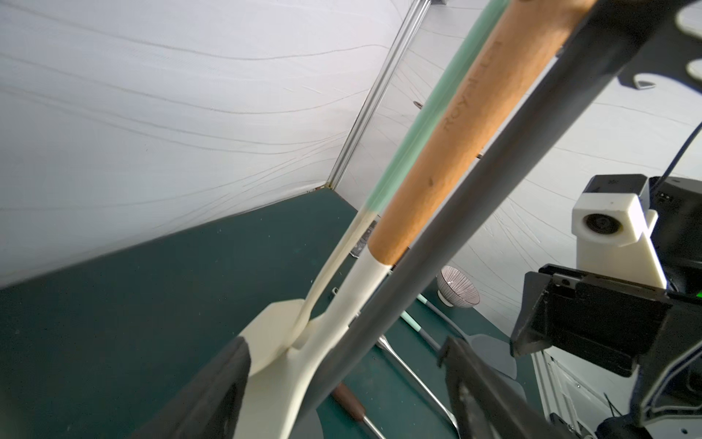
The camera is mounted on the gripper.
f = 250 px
Operator: Give the sideways, vertical and forward/back distances from the fingertips to the orange handle at (x=456, y=132). In millimeters, please. Return JSON. Positive means right and up and forward.
Robot: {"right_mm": 39, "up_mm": 72, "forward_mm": 28}
